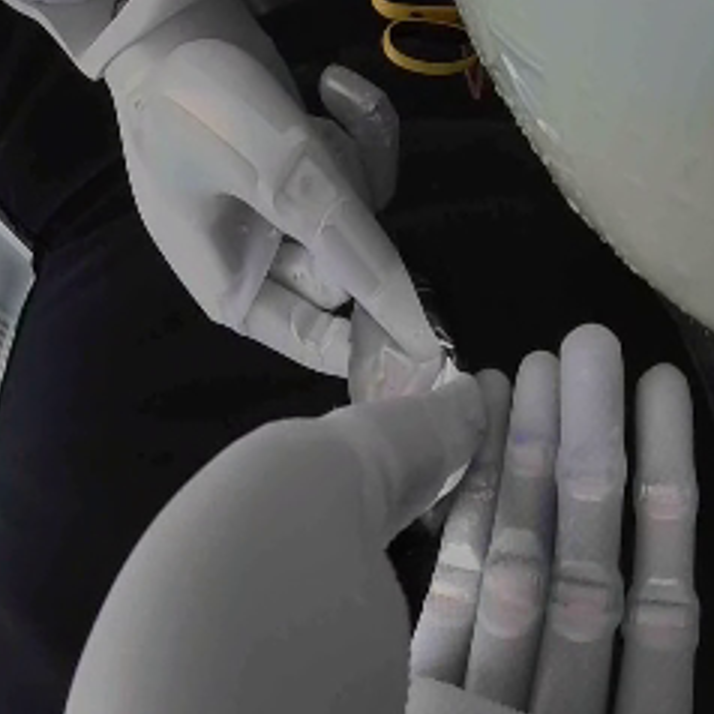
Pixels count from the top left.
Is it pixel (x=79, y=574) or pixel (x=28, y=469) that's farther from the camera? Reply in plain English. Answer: Between pixel (x=28, y=469) and pixel (x=79, y=574), the one that lies farther from the camera is pixel (x=28, y=469).
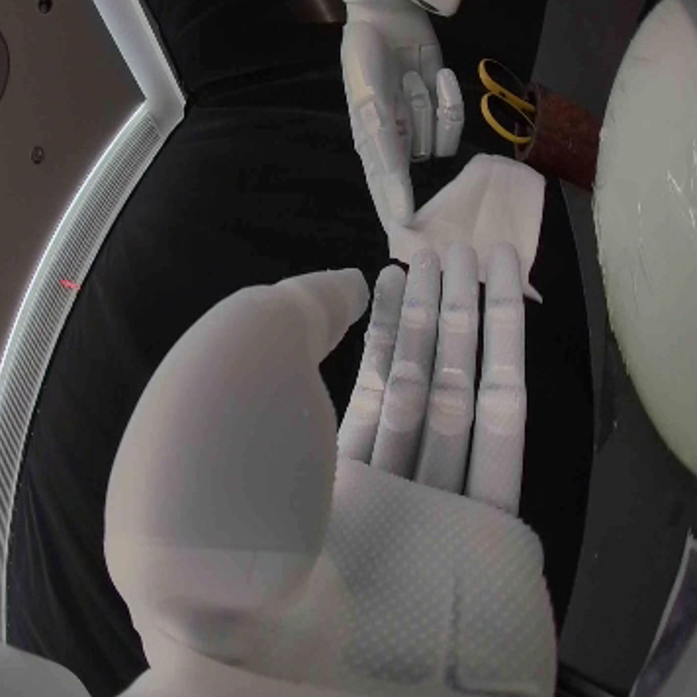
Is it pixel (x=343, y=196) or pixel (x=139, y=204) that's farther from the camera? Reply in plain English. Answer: Between pixel (x=139, y=204) and pixel (x=343, y=196), the one that lies farther from the camera is pixel (x=139, y=204).
